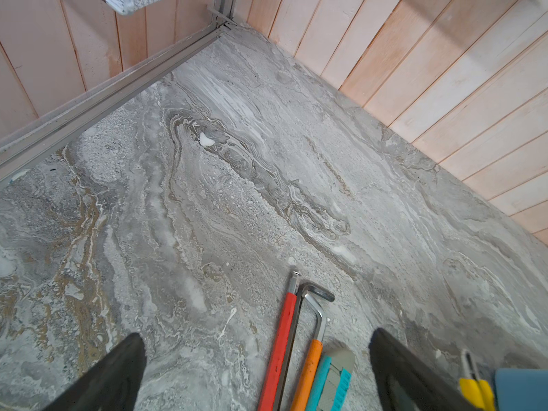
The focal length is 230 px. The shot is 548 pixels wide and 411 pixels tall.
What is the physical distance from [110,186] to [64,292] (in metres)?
0.099

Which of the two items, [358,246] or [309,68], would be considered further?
[309,68]

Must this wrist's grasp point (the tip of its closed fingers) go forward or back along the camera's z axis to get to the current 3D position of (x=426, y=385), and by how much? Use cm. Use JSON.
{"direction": "back", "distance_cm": 2.6}

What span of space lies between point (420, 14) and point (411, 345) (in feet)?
1.597

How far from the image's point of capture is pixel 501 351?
351 mm

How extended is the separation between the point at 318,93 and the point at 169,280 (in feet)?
1.368

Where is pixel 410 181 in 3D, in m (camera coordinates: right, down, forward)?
(0.255, -0.042, 0.454)

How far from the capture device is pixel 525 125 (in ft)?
1.537

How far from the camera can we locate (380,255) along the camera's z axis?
13.32 inches

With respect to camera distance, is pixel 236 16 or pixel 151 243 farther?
pixel 236 16

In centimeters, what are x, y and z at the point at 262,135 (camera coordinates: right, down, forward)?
(-1.9, -9.9, 35.0)

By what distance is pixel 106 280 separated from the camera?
19.0cm

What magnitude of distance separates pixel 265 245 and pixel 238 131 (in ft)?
0.537

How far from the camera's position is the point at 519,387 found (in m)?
0.292

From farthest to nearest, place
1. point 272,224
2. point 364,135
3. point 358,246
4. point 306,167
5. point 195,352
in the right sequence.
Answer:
point 364,135 > point 306,167 > point 358,246 > point 272,224 > point 195,352

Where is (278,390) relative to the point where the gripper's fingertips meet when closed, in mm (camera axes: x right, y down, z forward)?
(12, 100, 109)

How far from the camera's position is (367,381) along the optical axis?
9.67 inches

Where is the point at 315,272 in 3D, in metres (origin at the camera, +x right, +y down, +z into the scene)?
(0.049, 0.076, 0.281)

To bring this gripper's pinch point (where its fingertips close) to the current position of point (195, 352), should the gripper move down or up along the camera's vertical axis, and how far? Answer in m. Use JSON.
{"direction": "down", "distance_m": 0.067}

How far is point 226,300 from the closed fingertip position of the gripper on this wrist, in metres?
0.141

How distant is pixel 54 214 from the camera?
0.195m

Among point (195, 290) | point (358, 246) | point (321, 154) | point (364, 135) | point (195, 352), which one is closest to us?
point (195, 352)

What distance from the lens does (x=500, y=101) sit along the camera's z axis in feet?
1.501

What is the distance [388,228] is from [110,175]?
380 mm

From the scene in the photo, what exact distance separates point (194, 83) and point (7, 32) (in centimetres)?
19.2

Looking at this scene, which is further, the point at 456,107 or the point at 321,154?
the point at 456,107

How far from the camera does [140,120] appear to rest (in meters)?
0.275
